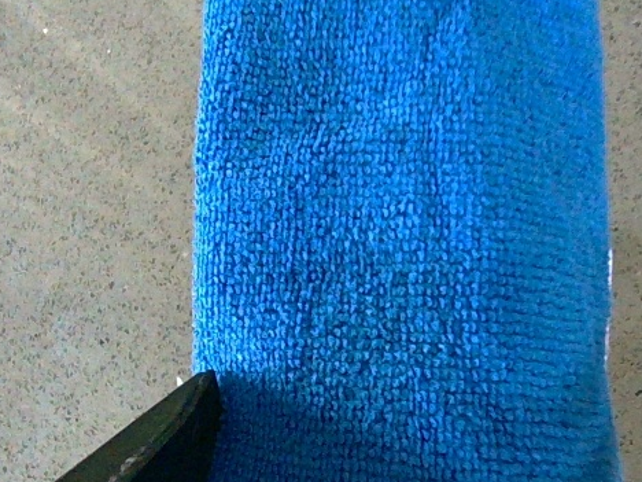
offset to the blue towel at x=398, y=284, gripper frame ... left: 1 centimetre, up: 2 centimetres and forward: 0 centimetres
